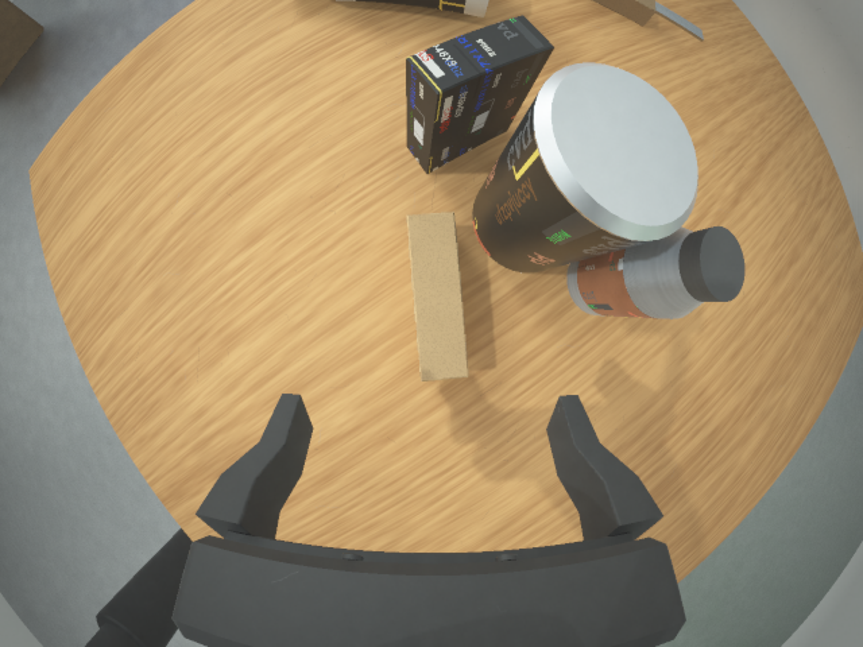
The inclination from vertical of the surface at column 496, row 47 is 90 degrees.
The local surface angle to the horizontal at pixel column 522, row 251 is 90 degrees.
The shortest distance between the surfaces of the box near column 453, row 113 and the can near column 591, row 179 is 2.3cm.
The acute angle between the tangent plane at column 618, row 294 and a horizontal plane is 90 degrees.
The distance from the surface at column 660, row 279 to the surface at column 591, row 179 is 6.7cm.
